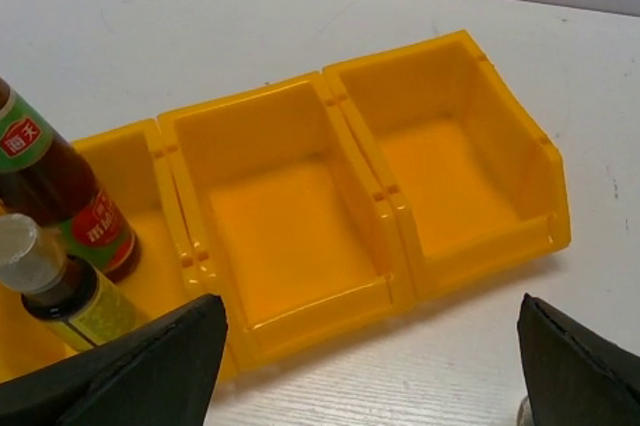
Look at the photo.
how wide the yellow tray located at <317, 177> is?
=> Approx. 18.2 cm
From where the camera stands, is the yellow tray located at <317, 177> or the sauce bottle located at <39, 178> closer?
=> The sauce bottle
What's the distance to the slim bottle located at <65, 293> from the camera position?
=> Approx. 26.9 cm
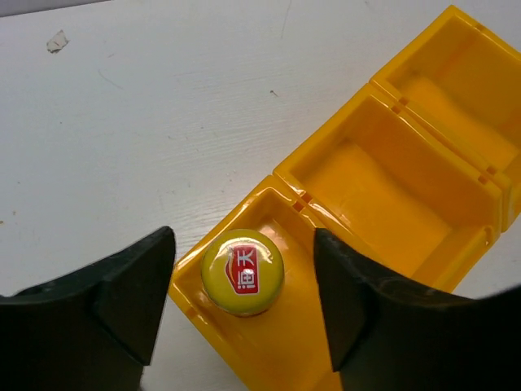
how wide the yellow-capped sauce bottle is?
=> Approx. 3.2 cm
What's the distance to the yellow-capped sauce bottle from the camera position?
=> Approx. 12.3 cm
